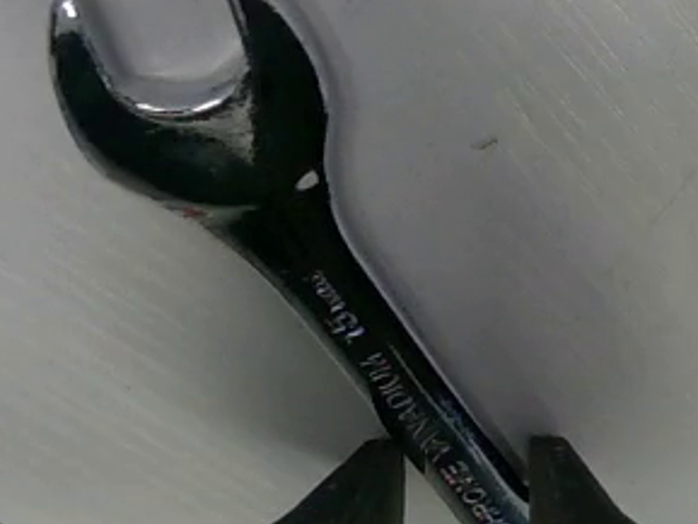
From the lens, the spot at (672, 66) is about 109 mm away.
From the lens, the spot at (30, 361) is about 143 mm away.
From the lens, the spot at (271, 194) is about 121 mm away.
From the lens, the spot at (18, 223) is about 130 mm away.
